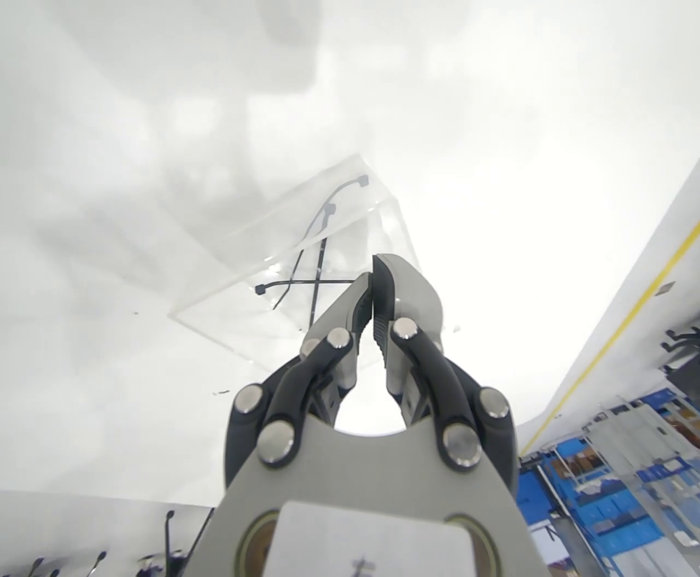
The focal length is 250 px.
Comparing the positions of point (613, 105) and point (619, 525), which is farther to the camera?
point (619, 525)

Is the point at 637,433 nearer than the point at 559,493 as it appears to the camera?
Yes

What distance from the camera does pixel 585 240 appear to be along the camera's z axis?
0.192 metres

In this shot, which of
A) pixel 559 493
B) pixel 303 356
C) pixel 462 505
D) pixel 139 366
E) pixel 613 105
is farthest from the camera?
pixel 559 493

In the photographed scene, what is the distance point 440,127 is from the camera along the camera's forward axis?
0.114 meters

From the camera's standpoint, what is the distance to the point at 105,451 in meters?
0.206

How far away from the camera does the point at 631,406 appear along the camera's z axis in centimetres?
344.9

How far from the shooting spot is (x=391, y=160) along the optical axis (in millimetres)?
118

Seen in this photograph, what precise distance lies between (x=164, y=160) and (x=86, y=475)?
0.320 m

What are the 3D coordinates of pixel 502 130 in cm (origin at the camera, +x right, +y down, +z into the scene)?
(6.6, -7.0, 12.2)

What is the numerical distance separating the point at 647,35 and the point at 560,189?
0.237ft

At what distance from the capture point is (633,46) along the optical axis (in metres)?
0.111

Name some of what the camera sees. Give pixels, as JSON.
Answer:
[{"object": "clear tray", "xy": [245, 245]}]

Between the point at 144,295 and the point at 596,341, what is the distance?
2772 millimetres

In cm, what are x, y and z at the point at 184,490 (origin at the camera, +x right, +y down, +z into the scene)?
(-22.7, 26.9, 29.6)

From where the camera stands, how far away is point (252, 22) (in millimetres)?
79

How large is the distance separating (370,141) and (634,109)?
147 mm

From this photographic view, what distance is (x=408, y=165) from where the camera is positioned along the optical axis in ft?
0.398
